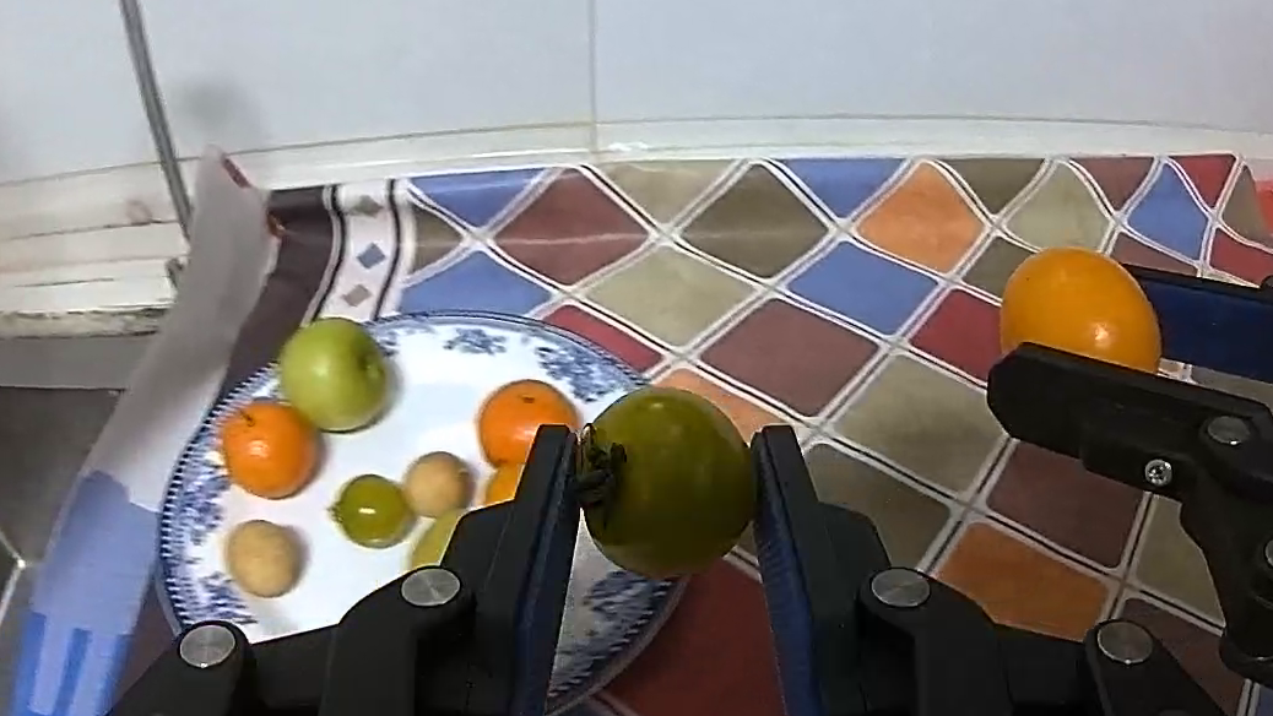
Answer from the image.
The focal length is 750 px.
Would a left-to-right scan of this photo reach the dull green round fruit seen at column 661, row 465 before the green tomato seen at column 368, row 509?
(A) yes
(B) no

(B)

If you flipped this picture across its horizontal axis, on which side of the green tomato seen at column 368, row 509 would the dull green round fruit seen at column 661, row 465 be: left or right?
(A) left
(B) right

(B)

